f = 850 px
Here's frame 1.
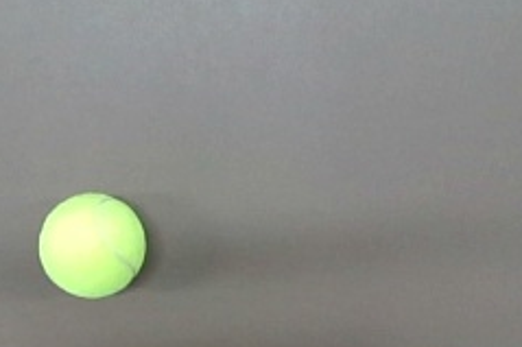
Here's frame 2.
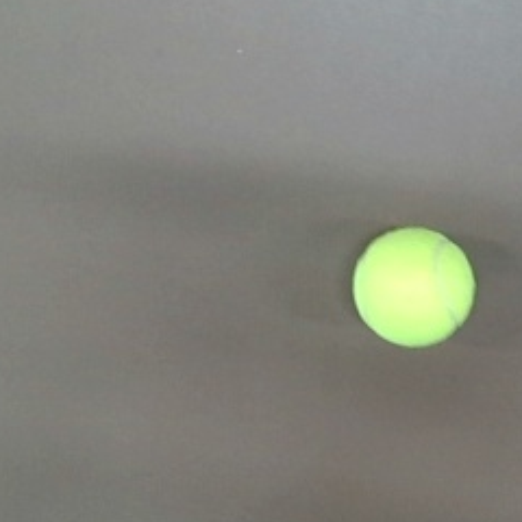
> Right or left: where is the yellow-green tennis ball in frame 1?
Left
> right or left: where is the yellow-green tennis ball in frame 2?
Right
